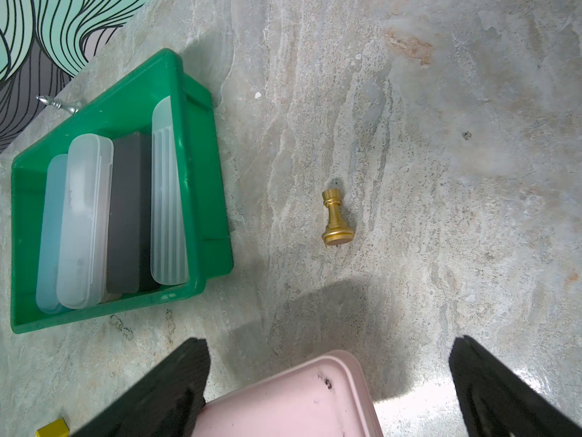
In the gripper's forward direction, the gap from the tips to the green storage box @ (x=117, y=114) measures 275 millimetres.
Centering the claw on the green storage box @ (x=117, y=114) means moving it 266 millimetres left and 40 millimetres up.
